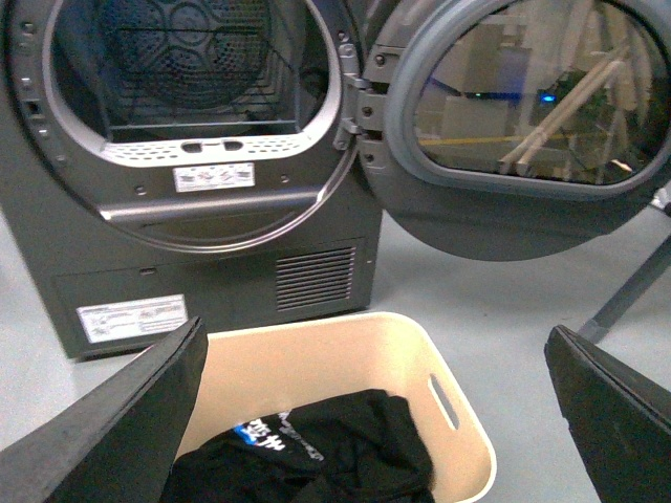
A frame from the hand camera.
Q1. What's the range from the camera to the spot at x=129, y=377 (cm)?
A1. 7.5

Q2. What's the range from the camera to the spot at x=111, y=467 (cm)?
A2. 6.5

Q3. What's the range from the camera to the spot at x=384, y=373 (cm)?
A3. 59.2

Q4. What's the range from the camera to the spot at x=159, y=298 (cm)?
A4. 73.7

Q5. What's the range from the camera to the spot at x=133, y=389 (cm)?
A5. 7.3

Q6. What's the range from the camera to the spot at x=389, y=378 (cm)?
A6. 59.1

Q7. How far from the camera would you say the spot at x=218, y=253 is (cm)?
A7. 72.1

